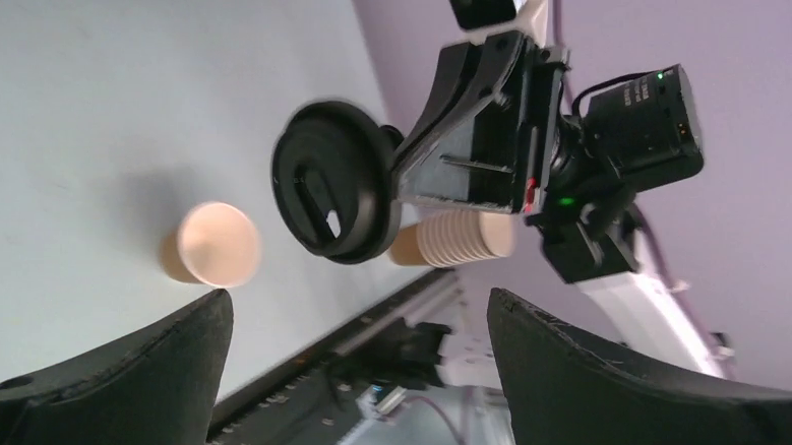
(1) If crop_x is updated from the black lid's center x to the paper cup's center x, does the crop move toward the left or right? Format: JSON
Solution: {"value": "left"}
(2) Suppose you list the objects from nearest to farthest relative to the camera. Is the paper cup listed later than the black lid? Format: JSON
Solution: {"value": "yes"}
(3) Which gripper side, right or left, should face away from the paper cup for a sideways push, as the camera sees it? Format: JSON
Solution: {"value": "right"}
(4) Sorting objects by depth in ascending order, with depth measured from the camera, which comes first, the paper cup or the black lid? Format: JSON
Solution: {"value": "the black lid"}
